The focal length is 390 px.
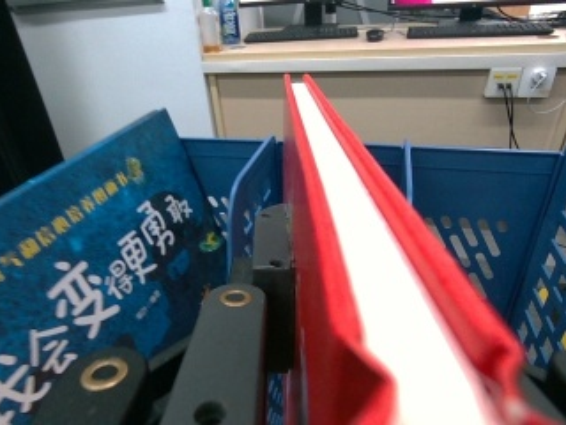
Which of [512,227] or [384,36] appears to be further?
[384,36]

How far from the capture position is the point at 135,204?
221 millimetres

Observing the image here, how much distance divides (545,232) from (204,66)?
1310mm

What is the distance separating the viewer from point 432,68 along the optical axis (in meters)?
1.20

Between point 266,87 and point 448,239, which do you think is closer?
point 448,239

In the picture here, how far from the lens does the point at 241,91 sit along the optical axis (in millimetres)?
1380

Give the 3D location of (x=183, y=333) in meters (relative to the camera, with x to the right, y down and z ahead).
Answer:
(-0.065, 0.078, 0.246)

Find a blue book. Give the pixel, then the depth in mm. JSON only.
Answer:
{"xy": [52, 300], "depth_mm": 167}

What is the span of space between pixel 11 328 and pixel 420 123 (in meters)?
1.34

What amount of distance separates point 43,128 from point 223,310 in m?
1.59

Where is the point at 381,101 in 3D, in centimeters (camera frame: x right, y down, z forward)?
(33.0, -37.3, 130.0)

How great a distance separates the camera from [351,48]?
1.26 m

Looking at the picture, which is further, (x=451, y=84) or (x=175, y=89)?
(x=175, y=89)

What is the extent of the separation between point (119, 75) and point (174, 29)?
0.977ft

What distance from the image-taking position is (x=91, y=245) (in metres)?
0.19

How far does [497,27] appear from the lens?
1312mm

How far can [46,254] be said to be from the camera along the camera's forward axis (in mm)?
167

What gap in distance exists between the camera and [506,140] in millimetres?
1285
